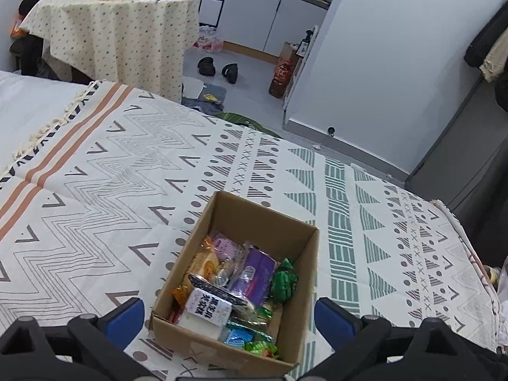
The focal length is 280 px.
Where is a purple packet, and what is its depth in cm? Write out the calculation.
Pixel: (251, 282)
Endpoints: (239, 270), (270, 282)
Span in the image = √((270 - 239)² + (282 - 270)²) = 33 px
Actual span ≈ 4.4 cm
Distance = focal length · actual span / span in the image = 280 · 4.4 / 33 = 37.3 cm
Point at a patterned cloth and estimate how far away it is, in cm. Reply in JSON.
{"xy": [131, 40], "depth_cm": 65.2}
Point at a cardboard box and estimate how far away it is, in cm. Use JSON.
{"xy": [241, 220], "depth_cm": 41.1}
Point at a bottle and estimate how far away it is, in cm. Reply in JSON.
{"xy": [283, 73], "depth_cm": 172.7}
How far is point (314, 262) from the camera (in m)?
0.342
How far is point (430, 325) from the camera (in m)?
0.078
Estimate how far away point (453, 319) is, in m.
0.462
